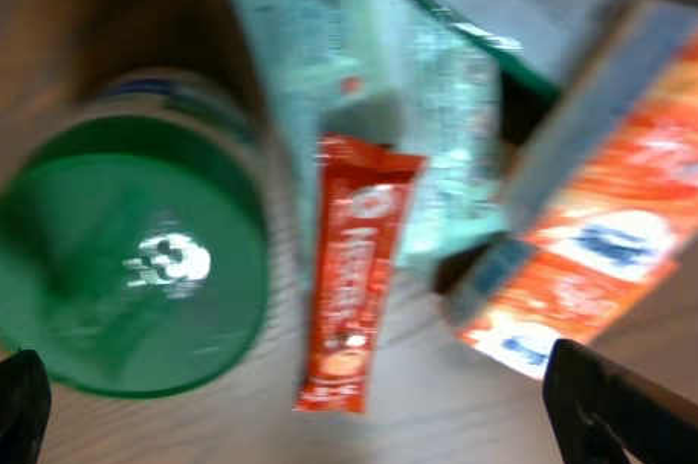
Operator: left/right + up/down from the gripper axis to the red sachet at 368,173
Robot: right by 2.5 cm, up by 1.6 cm
Operator: How far laterally do the gripper fingers have to travel to be aligned with the green lid at 116,261?
Robot: left by 3.7 cm
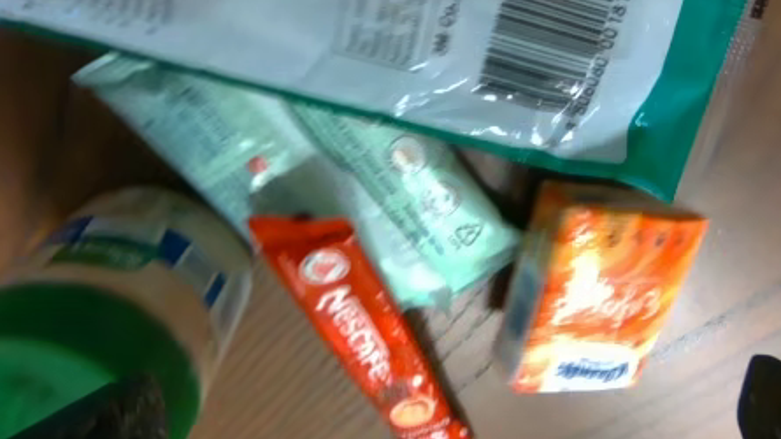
Operator: left/right + up/down from the gripper axis to the barcode label at 553,32
Robot: right by 2.9 cm, up by 5.0 cm
Operator: How far laterally do the gripper fingers have to travel to be aligned with the green lid at 46,339?
Robot: left by 9.2 cm
